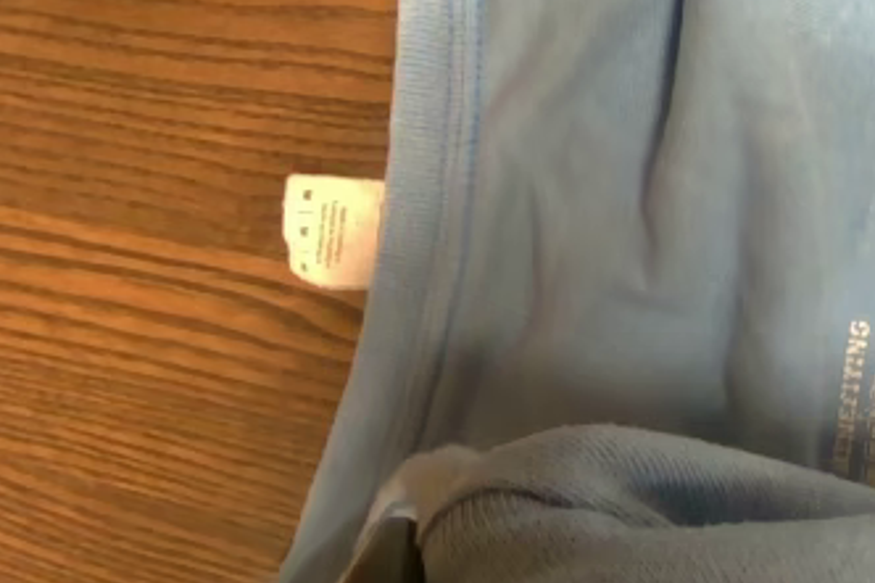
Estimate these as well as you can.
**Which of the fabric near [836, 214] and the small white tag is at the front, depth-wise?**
I'd say the fabric.

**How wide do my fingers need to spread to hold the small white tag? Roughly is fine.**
I'd say 0.02 meters.

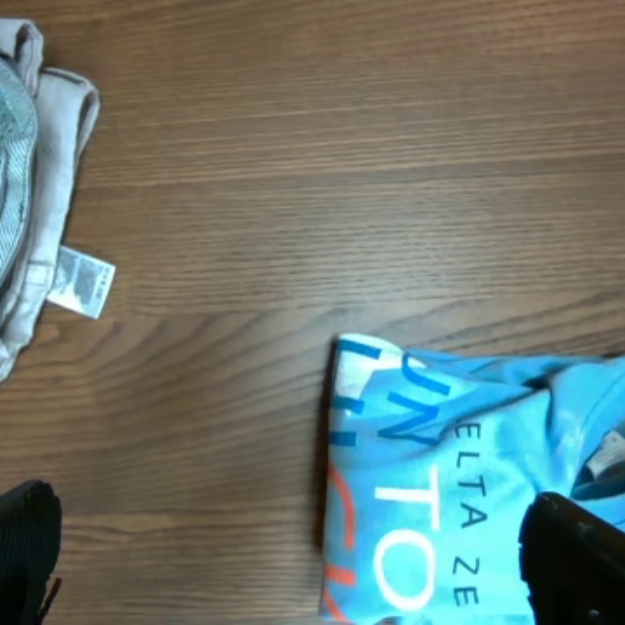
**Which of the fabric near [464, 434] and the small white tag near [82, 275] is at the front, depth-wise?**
I'd say the fabric.

